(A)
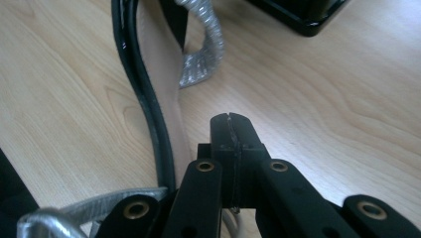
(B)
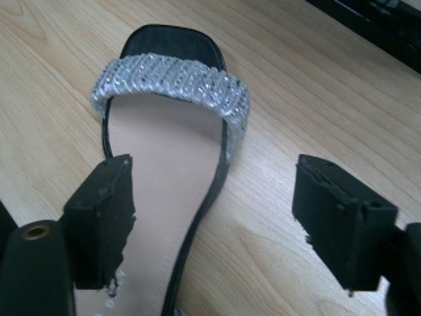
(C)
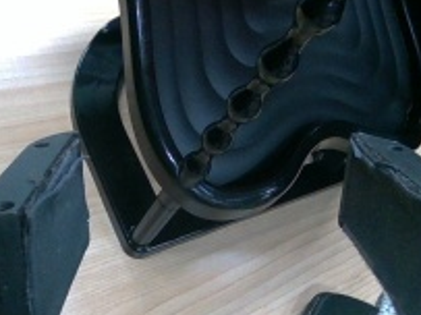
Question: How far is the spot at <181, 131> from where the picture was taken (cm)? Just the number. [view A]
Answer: 17.9

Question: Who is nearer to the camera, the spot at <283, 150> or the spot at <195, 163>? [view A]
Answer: spot at <195, 163>

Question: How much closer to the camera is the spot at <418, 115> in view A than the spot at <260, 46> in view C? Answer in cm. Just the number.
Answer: 14.0

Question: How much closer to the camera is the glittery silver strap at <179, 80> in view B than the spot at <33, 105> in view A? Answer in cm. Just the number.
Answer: 4.4

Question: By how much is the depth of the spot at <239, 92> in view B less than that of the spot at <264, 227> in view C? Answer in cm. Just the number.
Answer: 24.0

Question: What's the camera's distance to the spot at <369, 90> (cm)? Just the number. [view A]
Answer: 17.9

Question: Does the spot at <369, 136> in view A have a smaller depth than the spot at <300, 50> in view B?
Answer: Yes

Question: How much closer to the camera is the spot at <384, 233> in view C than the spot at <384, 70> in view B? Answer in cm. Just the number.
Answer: 11.0

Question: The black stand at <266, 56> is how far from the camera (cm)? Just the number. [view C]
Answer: 18.5

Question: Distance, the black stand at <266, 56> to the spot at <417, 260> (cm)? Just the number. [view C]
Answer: 11.9

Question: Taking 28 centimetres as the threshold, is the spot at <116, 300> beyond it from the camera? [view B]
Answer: No

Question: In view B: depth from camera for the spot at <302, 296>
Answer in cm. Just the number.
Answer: 16.1

